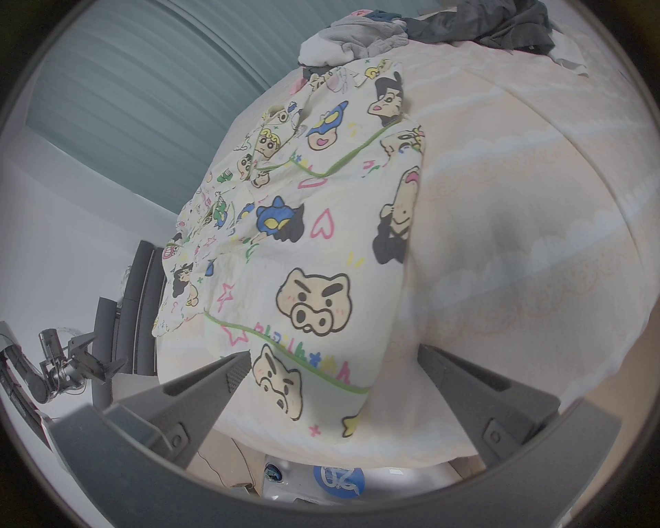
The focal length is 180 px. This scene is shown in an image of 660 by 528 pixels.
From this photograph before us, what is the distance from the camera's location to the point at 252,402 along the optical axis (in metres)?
0.108

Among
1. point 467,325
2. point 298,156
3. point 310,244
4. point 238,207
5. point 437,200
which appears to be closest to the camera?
point 467,325

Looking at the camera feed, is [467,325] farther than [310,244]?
No

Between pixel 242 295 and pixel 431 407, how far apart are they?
0.461ft

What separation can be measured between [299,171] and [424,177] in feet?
0.370

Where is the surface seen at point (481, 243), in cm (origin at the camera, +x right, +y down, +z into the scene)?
(7.7, -1.0, 7.4)

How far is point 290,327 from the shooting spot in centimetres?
10.4

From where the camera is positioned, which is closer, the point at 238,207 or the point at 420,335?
the point at 420,335

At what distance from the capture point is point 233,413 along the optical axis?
117mm

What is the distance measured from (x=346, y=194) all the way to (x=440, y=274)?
75mm

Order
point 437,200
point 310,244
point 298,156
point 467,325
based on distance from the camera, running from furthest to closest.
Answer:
point 298,156
point 310,244
point 437,200
point 467,325

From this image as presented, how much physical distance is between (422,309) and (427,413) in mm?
51

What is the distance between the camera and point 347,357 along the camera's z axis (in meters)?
0.084

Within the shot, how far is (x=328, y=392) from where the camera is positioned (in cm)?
8.5

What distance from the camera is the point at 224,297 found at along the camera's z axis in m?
0.138

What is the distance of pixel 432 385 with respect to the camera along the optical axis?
0.065m

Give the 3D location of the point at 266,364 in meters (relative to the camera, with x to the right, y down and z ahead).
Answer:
(-0.043, 0.069, 0.108)

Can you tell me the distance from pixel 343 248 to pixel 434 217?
5.3 centimetres

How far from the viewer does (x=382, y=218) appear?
0.096m

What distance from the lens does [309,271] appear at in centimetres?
10.7

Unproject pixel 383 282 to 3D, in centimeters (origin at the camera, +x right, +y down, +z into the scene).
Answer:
(2.5, 0.9, 8.3)

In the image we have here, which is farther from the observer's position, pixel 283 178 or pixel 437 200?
pixel 283 178

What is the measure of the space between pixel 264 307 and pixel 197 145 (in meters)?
1.826
